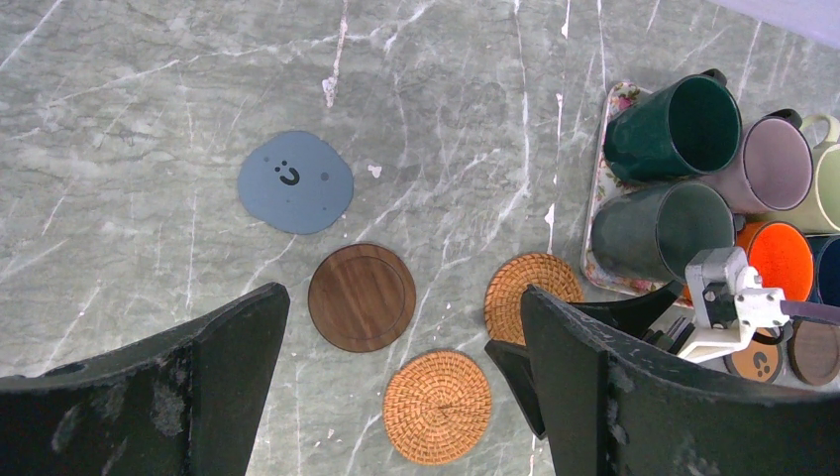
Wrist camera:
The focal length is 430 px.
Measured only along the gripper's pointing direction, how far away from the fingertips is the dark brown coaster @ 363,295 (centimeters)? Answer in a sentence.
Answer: The dark brown coaster @ 363,295 is 11.0 centimetres ahead.
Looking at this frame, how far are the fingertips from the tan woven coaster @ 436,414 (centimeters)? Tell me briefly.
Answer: About 26.0 centimetres from the tan woven coaster @ 436,414.
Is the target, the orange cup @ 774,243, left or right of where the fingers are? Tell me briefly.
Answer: Should be right.
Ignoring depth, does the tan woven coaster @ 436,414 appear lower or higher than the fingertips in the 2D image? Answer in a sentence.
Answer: In the 2D image, the tan woven coaster @ 436,414 appears lower than the fingertips.
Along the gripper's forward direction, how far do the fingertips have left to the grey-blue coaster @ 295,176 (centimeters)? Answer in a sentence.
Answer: That'd be 18.0 centimetres.
